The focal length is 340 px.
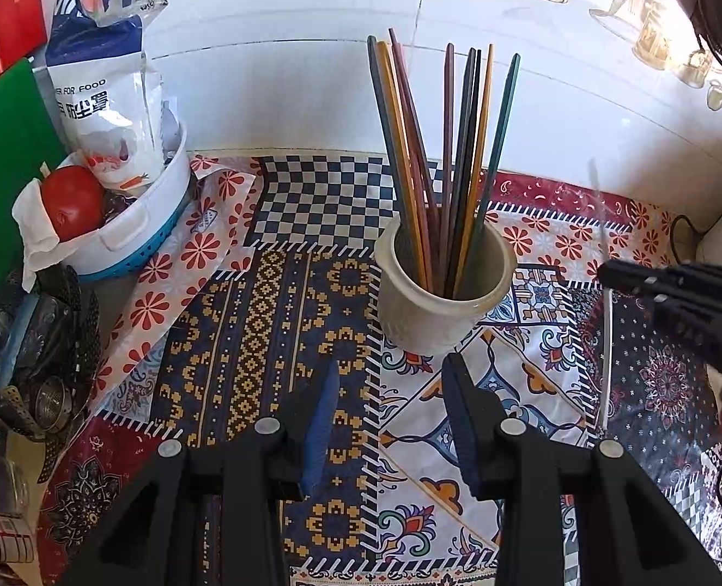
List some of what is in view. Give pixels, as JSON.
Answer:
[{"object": "cream cup", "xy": [445, 293]}]

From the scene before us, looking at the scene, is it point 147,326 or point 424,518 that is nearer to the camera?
point 424,518

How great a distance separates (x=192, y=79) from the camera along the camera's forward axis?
259 mm

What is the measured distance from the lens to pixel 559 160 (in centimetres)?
31.9

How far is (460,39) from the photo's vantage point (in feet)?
0.727

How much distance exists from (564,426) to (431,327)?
0.535ft

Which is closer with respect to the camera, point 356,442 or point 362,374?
point 356,442

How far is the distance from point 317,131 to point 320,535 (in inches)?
14.48

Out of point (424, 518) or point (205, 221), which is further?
point (205, 221)

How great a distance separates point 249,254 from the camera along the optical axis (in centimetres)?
31.8

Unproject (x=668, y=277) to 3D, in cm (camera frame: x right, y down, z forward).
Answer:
(21.1, -0.8, 15.8)

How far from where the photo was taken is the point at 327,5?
20.3 centimetres

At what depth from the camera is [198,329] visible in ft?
0.901

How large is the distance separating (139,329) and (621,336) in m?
0.470

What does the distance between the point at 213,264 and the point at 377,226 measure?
0.548ft

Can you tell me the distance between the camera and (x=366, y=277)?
31.0 centimetres

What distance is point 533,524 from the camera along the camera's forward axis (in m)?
0.045

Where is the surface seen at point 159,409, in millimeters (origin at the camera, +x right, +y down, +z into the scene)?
(-172, 99, 235)
